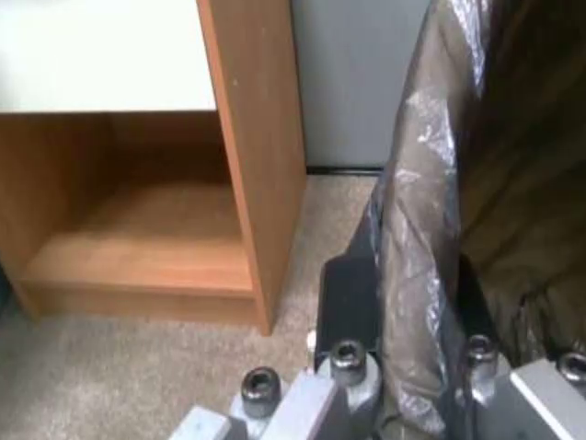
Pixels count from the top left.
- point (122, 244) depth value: 73.3 cm
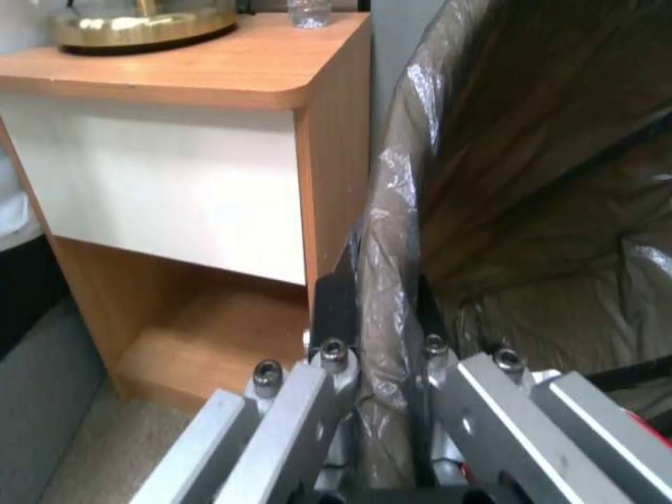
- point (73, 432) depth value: 55.5 cm
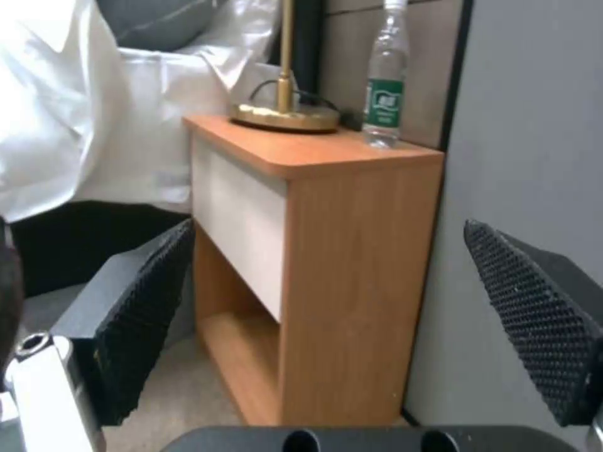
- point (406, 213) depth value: 48.1 cm
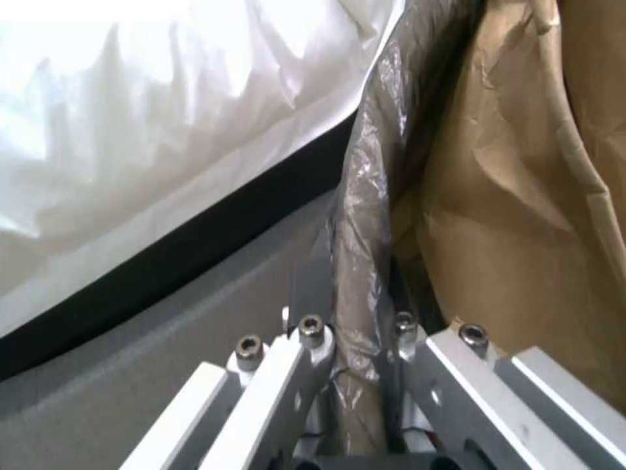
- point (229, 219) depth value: 44.8 cm
